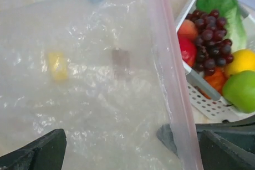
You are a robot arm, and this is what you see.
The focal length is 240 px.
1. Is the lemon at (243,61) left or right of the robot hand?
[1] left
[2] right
2
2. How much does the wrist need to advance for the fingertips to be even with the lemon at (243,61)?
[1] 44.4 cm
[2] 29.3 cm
2
